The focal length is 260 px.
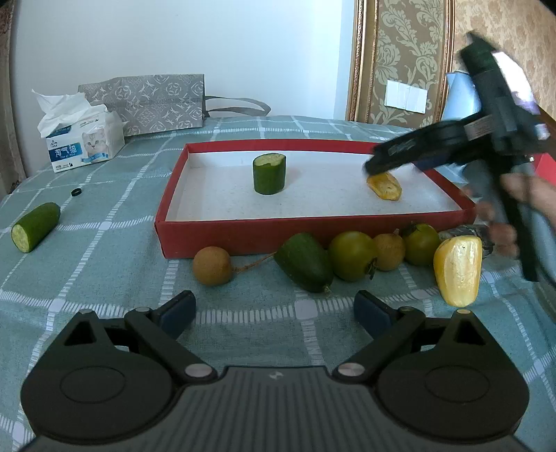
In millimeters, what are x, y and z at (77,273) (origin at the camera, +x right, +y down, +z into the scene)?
(-164, 35, 167)

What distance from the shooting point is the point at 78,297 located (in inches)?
5.81

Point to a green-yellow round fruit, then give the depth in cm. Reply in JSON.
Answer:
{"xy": [353, 256], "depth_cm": 16.8}

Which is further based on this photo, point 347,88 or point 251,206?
point 347,88

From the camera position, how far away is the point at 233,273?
18.2 cm

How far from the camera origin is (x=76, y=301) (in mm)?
144

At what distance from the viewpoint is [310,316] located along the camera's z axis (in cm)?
15.5

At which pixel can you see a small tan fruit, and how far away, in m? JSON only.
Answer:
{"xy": [389, 252], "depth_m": 0.181}

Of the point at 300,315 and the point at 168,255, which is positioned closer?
the point at 300,315

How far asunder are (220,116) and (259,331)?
2.048 feet

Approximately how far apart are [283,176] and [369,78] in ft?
2.090

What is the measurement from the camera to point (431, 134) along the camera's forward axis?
166 mm

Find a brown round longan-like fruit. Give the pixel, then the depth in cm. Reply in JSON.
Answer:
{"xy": [212, 266], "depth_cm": 16.4}

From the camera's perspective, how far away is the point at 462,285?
0.477 feet

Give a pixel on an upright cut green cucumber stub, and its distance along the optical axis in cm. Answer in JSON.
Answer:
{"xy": [269, 174], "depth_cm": 26.1}

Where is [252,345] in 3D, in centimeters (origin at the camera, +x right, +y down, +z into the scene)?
(-1.3, 6.4, 13.7)

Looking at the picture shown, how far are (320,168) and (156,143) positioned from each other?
31.0 centimetres

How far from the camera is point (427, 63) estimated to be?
25.38 inches

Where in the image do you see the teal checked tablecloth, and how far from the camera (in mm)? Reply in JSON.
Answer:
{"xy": [104, 278], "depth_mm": 167}

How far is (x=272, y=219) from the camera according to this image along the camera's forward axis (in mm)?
180

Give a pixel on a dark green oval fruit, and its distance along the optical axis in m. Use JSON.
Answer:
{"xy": [304, 266], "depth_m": 0.165}

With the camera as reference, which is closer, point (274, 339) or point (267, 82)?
point (274, 339)

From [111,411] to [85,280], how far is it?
0.167 metres
